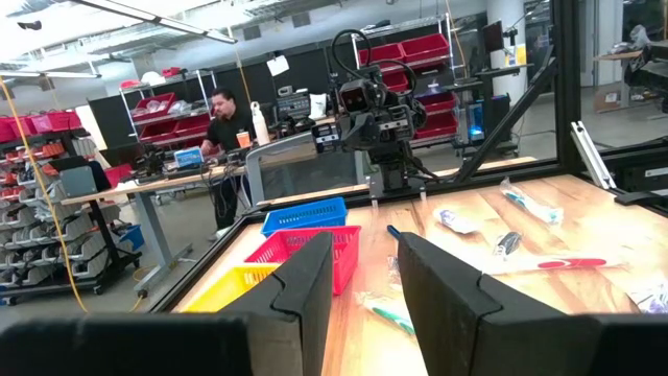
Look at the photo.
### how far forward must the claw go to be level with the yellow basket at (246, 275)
301 millimetres

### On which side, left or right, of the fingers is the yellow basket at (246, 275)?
left

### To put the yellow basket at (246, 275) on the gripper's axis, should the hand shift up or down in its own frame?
down

